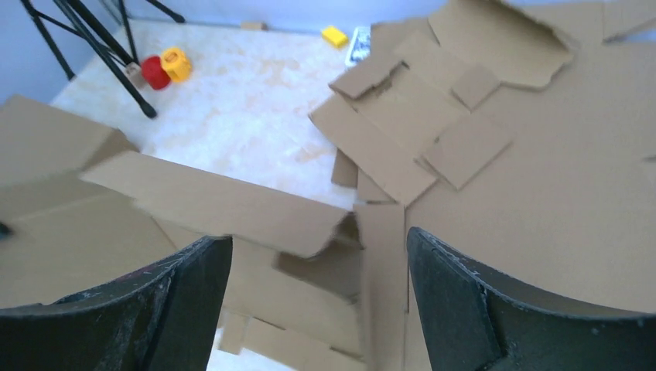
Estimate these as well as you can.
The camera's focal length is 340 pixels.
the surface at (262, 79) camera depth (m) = 0.580
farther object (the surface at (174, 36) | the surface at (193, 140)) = surface at (174, 36)
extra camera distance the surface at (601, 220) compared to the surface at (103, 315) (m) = 0.281
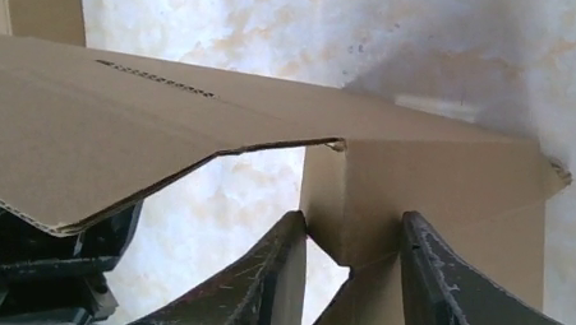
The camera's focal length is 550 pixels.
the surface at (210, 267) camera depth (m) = 0.465
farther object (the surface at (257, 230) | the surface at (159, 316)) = surface at (257, 230)
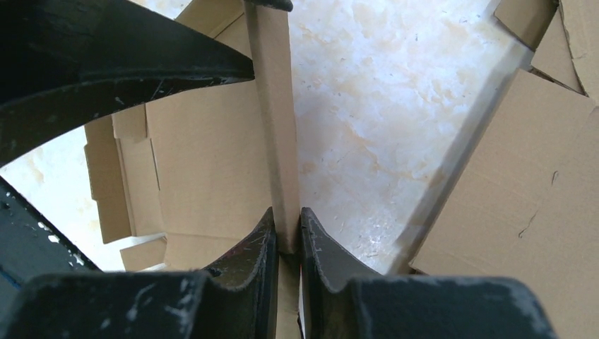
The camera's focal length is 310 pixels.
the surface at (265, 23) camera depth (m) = 0.123
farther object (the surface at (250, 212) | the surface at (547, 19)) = surface at (547, 19)
